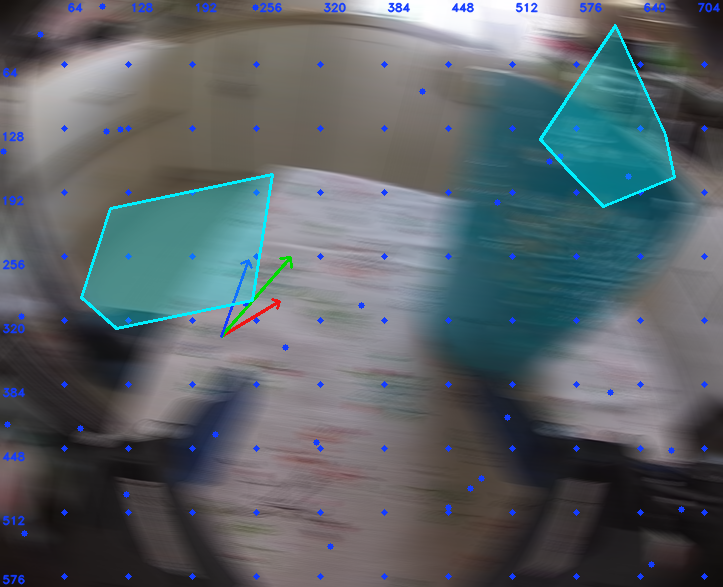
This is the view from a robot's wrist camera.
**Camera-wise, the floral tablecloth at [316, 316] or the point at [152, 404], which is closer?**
point at [152, 404]

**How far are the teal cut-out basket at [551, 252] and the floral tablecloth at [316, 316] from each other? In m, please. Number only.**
0.134

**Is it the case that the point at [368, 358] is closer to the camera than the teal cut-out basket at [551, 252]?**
No

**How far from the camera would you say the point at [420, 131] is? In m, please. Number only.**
0.872

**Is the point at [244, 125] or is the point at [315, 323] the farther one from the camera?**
point at [244, 125]

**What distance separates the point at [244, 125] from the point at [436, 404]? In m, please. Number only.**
1.187

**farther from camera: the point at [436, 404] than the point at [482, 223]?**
Yes

